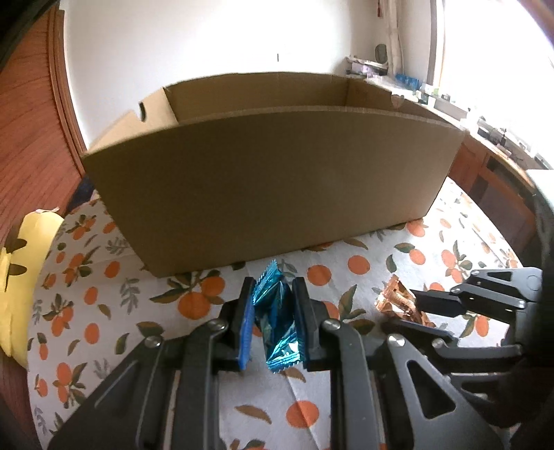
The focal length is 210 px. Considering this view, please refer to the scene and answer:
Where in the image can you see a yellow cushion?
(20, 277)

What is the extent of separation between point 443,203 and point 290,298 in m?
0.28

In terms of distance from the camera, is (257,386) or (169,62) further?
(169,62)

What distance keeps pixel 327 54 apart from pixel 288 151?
6.935 feet

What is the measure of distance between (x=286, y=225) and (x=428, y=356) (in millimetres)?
134

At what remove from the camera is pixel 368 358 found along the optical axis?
6.5cm

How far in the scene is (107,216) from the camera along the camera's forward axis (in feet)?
0.71

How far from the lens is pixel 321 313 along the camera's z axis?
0.296 ft

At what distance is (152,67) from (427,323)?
198.9 cm

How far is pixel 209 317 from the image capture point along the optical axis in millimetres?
141

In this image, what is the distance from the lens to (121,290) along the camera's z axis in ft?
0.49

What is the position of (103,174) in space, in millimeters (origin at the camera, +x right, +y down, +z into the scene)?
(-91, -29, 82)

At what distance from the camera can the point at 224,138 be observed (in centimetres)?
9.2

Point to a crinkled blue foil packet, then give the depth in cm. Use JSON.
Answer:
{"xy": [275, 322], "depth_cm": 10.6}

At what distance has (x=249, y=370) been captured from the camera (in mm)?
116

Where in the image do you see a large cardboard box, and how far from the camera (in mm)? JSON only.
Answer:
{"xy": [270, 187], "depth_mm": 123}

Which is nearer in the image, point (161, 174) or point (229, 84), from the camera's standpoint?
point (161, 174)

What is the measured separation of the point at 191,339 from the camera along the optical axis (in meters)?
0.07

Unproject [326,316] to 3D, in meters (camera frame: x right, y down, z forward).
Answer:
(0.023, 0.039, 0.088)

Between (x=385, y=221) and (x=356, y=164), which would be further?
(x=385, y=221)

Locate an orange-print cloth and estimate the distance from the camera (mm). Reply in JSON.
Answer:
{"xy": [104, 312], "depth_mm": 132}
